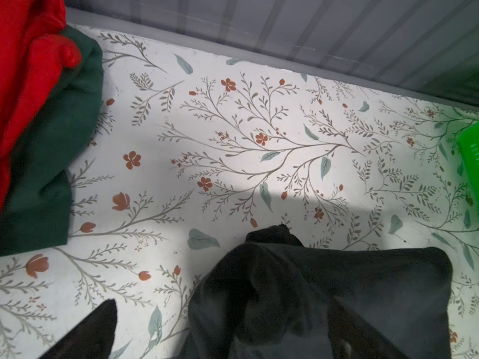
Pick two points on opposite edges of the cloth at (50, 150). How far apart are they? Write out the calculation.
Real size ≈ 17.7 cm
Endpoints: (25, 250), (81, 33)
Apparent size = √((81 - 25)² + (250 - 33)²) = 224 px
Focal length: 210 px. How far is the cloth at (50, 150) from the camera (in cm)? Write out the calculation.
Distance from the camera = focal length × real size / apparent size = 210 × 17.7 / 224 = 16.6 cm
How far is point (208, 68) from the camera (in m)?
0.262
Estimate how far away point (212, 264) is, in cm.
20.2
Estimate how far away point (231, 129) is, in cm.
24.8
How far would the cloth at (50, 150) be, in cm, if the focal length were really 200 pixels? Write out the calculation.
Distance from the camera = focal length × real size / apparent size = 200 × 17.7 / 224 = 15.8 cm
